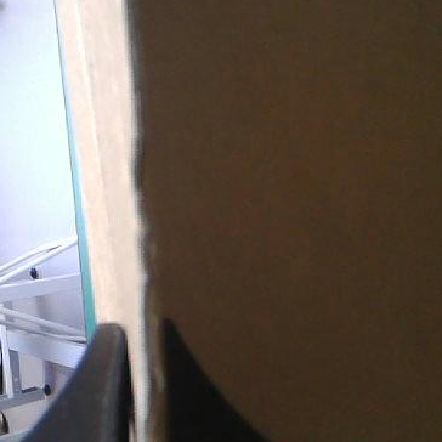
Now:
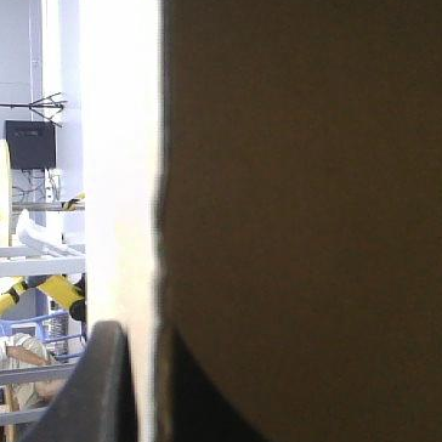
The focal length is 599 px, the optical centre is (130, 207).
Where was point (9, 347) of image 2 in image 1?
out of view
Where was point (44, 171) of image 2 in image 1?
out of view
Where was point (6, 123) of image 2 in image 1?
out of view
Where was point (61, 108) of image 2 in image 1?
out of view
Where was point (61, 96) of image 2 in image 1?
out of view
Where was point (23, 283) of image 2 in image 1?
out of view
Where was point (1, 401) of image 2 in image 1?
out of view
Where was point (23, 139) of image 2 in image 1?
out of view
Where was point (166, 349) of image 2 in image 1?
on the gripper
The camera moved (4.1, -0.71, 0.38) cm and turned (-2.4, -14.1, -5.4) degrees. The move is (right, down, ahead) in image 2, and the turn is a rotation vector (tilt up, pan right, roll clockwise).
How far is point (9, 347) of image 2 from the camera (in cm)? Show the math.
Match in image 1: out of view, so can't triangulate
Depth ≈ 352.0 cm
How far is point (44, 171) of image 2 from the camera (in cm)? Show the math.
Match in image 1: out of view, so can't triangulate
Depth ≈ 553.0 cm
